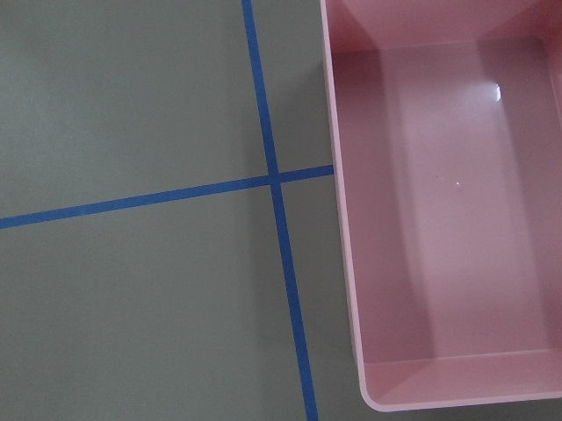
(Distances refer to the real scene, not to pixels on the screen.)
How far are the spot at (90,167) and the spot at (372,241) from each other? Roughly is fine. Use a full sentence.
In the real scene, the spot at (90,167) and the spot at (372,241) are separated by 28 cm, point to point.
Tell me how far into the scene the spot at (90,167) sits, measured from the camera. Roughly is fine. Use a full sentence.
Measured from the camera, the spot at (90,167) is 40 cm away.
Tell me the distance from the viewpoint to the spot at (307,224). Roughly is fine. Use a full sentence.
The spot at (307,224) lies at roughly 38 cm from the camera.
